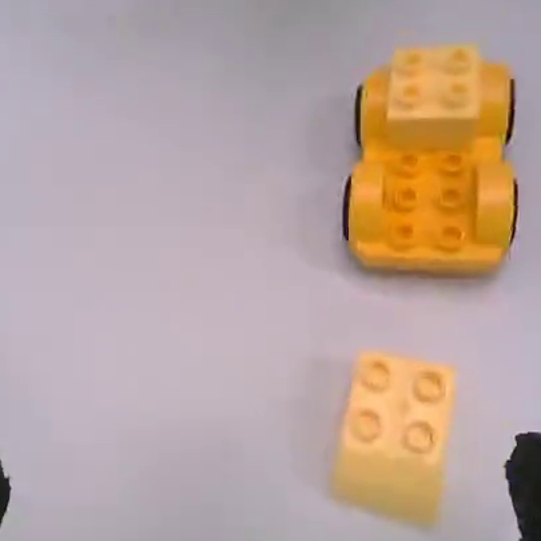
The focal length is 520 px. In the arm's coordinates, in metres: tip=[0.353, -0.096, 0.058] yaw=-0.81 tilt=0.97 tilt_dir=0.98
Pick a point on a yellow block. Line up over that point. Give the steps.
Yellow block: pixel (388, 470)
Going straight down, the gripper lands at: (342, 500)
Gap right in the image ~ 0.017 m
Gap up in the image ~ 0.007 m
Image right, in the arm's axes = (cos(yaw), sin(yaw)) = (cos(-0.81), sin(-0.81)) = (0.689, -0.724)
Image up, in the arm's axes = (-sin(yaw), cos(yaw)) = (0.724, 0.689)
Move = gap right * image right + gap up * image up = 0.017 * (0.689, -0.724) + 0.007 * (0.724, 0.689) = (0.017, -0.007) m
Target = tip + move = (0.353, -0.096) + (0.017, -0.007) = (0.370, -0.103) m
Length of the move = sqrt(0.017**2 + (-0.007)**2) = 0.018 m
Lined up before the move (within 0.02 m)? 0.018 < 0.02, so yes
